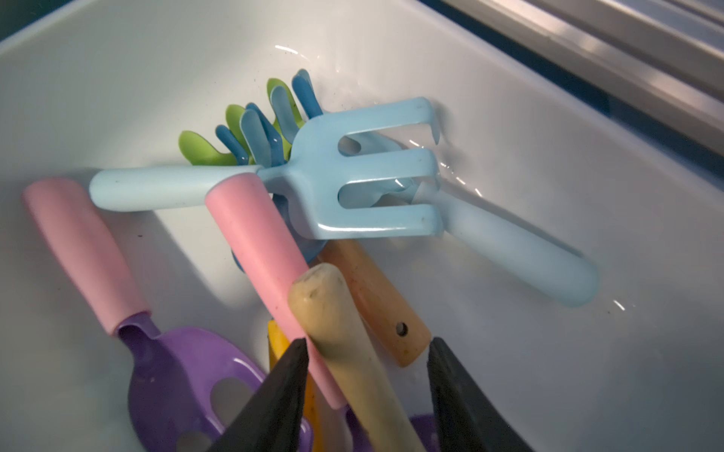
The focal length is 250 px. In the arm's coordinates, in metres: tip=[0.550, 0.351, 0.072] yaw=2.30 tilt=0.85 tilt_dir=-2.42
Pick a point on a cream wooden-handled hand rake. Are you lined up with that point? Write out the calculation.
Cream wooden-handled hand rake: at (325, 297)
Spot straight below the gripper: (362, 360)
Error right in the image ~ -0.013 m
Error up in the image ~ 0.020 m
Image right, in the arm's axes = (cos(yaw), sin(yaw)) = (cos(2.30), sin(2.30)) = (-0.666, 0.746)
Image up, in the arm's axes = (-sin(yaw), cos(yaw)) = (-0.746, -0.666)
Move = error right * image right + error up * image up = -0.013 * (-0.666, 0.746) + 0.020 * (-0.746, -0.666) = (-0.006, -0.023) m
New position = tip + move = (0.550, 0.351) + (-0.006, -0.023) = (0.544, 0.328) m
Distance to move = sqrt((-0.006)**2 + (-0.023)**2) = 0.024 m
Lined up (within 0.02 m)? 0.024 >= 0.02, so no
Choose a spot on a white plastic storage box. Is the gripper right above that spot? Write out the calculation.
White plastic storage box: at (508, 116)
Spot straight below the gripper: (362, 360)
Error right in the image ~ 0.073 m
Error up in the image ~ 0.104 m
Image right, in the arm's axes = (cos(yaw), sin(yaw)) = (cos(2.30), sin(2.30)) = (-0.666, 0.746)
Image up, in the arm's axes = (-sin(yaw), cos(yaw)) = (-0.746, -0.666)
Move = error right * image right + error up * image up = 0.073 * (-0.666, 0.746) + 0.104 * (-0.746, -0.666) = (-0.126, -0.015) m
New position = tip + move = (0.550, 0.351) + (-0.126, -0.015) = (0.424, 0.336) m
Distance to move = sqrt((-0.126)**2 + (-0.015)**2) = 0.127 m
Lined up (within 0.02 m)? 0.127 >= 0.02, so no
